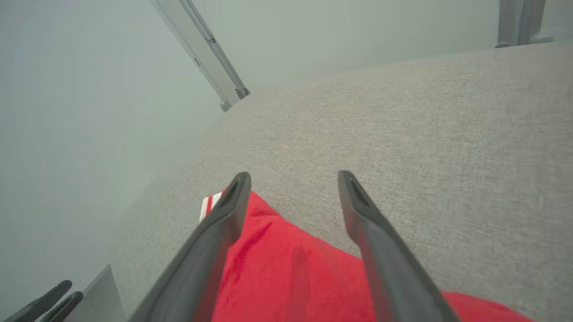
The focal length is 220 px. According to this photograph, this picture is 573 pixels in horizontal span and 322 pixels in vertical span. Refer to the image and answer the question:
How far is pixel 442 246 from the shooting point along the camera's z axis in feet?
0.452

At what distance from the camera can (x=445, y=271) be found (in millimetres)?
127

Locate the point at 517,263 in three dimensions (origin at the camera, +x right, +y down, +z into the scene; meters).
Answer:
(0.125, 0.056, 0.111)

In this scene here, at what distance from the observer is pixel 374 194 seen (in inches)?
7.82

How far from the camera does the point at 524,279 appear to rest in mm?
104

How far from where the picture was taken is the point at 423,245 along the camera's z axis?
14.5 cm

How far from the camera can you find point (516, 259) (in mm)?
112

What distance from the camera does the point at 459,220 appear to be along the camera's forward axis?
0.143 metres

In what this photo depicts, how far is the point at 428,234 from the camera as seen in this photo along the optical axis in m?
0.148

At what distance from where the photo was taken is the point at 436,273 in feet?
0.424

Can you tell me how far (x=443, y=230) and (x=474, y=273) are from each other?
31 mm

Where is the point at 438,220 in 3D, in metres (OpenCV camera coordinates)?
(0.108, 0.042, 0.151)

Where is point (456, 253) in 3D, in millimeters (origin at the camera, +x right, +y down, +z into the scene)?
(105, 57, 130)
